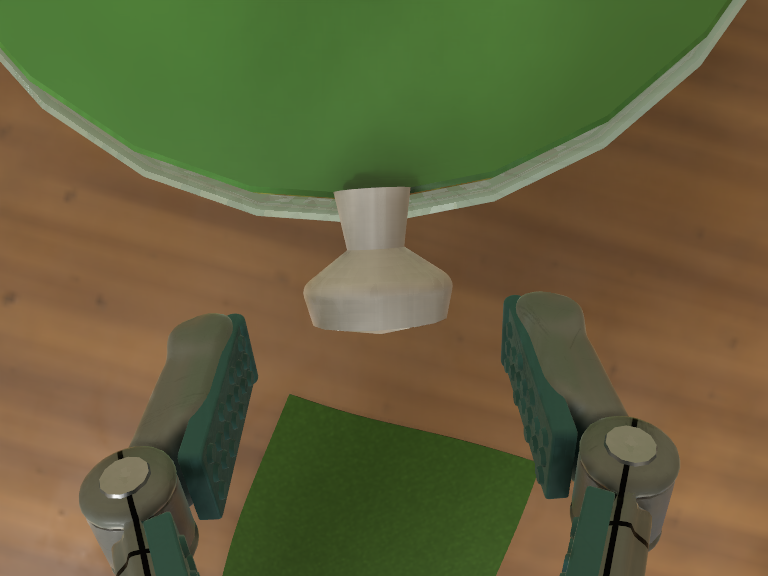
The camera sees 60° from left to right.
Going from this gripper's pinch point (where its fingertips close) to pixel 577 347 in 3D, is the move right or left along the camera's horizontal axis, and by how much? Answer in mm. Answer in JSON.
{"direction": "right", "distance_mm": 33}

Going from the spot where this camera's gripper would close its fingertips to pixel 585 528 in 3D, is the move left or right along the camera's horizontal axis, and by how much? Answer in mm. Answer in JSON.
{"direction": "right", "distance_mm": 26}

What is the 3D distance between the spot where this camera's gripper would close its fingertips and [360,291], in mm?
14

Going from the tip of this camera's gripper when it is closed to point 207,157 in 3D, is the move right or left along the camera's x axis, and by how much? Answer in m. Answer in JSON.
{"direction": "left", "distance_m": 0.036}

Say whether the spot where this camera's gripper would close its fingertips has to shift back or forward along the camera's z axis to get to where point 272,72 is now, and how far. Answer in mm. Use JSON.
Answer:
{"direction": "forward", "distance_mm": 19}

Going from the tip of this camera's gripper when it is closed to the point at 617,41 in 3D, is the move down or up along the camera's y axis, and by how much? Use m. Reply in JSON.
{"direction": "up", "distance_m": 0.064}

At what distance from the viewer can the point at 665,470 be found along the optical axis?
86 mm

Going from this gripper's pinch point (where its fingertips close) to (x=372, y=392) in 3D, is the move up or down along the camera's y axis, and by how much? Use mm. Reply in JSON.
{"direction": "down", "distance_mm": 30}

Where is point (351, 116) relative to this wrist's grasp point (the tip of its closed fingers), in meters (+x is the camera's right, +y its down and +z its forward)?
(-0.006, -0.049, 0.020)

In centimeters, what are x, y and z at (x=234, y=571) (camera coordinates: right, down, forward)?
(-6.4, 12.2, 28.7)

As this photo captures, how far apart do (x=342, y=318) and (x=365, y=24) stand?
6.1 centimetres

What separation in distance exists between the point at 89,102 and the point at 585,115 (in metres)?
0.103

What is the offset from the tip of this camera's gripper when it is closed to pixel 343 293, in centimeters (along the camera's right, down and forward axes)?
(-0.6, -1.2, 0.6)

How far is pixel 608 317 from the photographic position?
0.901 feet

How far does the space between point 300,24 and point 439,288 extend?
6.2 cm

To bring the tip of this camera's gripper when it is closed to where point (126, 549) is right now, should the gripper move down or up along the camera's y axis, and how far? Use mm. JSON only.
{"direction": "down", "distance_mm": 19}

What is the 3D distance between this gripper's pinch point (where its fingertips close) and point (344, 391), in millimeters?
163

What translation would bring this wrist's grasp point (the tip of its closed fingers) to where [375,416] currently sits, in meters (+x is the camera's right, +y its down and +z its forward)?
(-0.002, 0.041, 0.161)

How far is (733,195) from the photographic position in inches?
10.60

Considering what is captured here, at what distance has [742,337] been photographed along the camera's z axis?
27.5cm
